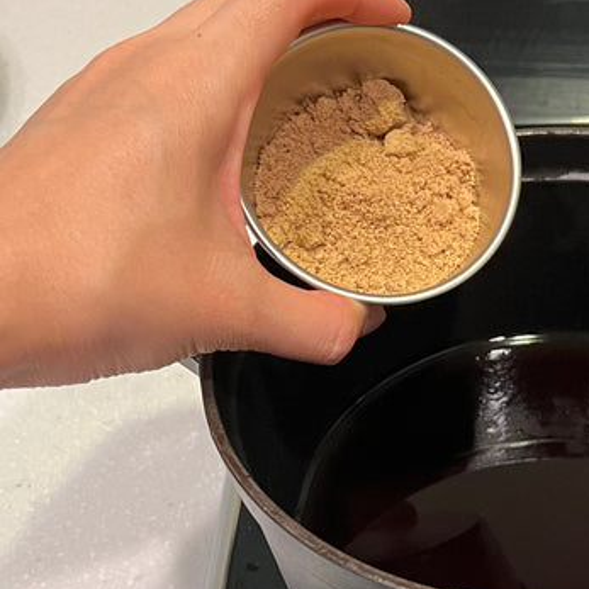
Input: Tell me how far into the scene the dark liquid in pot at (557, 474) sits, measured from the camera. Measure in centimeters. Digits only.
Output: 61.4
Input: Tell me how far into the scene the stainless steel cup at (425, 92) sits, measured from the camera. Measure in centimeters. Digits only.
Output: 53.2
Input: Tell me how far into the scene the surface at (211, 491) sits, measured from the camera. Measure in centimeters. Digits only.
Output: 61.7
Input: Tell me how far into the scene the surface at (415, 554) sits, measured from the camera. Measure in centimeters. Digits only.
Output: 57.7
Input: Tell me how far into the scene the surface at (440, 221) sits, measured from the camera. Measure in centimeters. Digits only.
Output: 53.3
